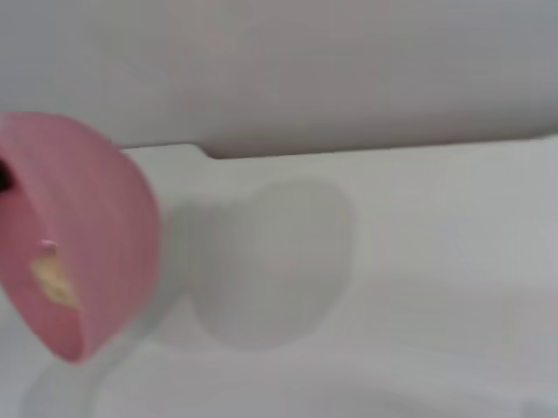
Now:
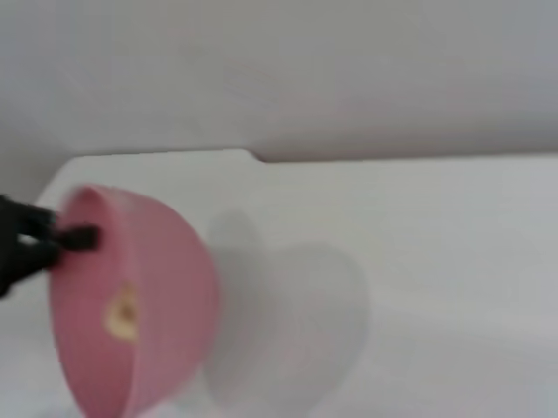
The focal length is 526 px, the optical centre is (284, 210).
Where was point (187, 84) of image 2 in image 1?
[99, 83]
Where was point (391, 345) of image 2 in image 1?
[332, 345]
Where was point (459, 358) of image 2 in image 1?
[398, 354]
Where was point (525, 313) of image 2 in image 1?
[459, 300]
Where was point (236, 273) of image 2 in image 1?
[174, 279]
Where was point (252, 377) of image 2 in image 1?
[196, 391]
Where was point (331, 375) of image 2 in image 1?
[274, 383]
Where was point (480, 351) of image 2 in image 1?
[418, 345]
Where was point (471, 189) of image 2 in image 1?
[401, 172]
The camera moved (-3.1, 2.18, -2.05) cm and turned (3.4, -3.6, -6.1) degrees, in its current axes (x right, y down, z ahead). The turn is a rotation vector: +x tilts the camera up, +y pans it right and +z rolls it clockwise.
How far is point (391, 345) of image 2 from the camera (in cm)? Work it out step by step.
Match in image 1: (332, 345)
Lens distortion: small
Without the rotation = (332, 345) rotated by (-3.4, 3.6, 6.1) degrees = (350, 386)
Disparity in x = 350 − 391 = -41 px
Pixels from centre = 350 − 284 = 66 px
Depth = (focal length × move right − pixels from centre × move ahead) / disparity = (526 × (-3.1) − 66 × (-2.05)) / (-41) = (-1630.6 − (-135.3)) / (-41) = -1495.3 / (-41) = 36.5 cm
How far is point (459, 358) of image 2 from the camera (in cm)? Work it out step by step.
Match in image 1: (398, 354)
Lens distortion: small
Without the rotation = (398, 354) rotated by (-3.4, 3.6, 6.1) degrees = (417, 404)
Disparity in y = 404 − 358 = 46 px
Pixels from centre = 404 − 210 = 194 px
Depth = (focal length × move down − pixels from centre × move ahead) / disparity = (526 × 2.18 − 194 × (-2.05)) / 46 = (1146.68 − (-397.7)) / 46 = 1544.38 / 46 = 33.6 cm
